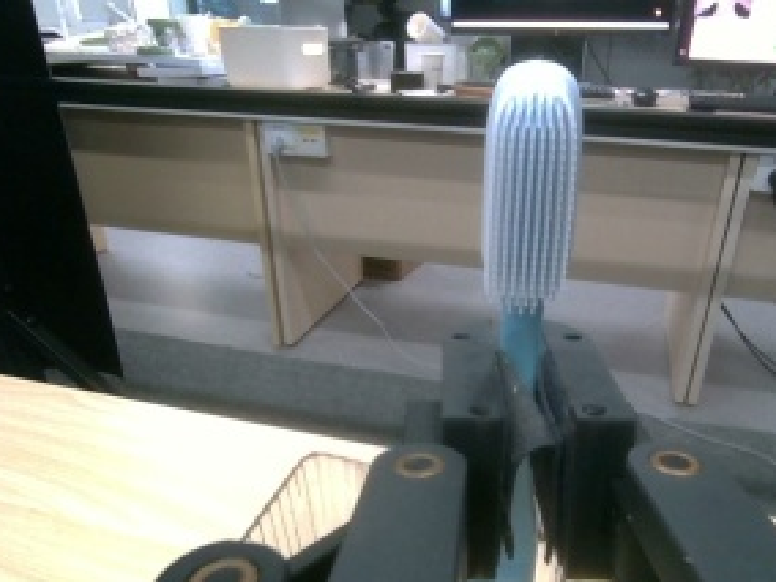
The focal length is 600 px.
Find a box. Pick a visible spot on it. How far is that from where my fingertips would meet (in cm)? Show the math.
Where the fingertips would meet: at (502, 362), depth ~ 11.2 cm
Box: at (274, 53), depth ~ 137.4 cm
Ahead = object depth - fingertip depth = 137.4 - 11.2 = 126.2 cm
Right of the fingertips ~ -42.9 cm
Down from the fingertips ~ -64.4 cm
Straight-line distance = sqrt(ahead**2 + right**2 + down**2) = sqrt(126.2**2 + (-42.9)**2 + (-64.4)**2) = 148.0 cm
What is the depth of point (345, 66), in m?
1.63
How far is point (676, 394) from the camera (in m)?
1.60
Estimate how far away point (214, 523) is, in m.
0.36
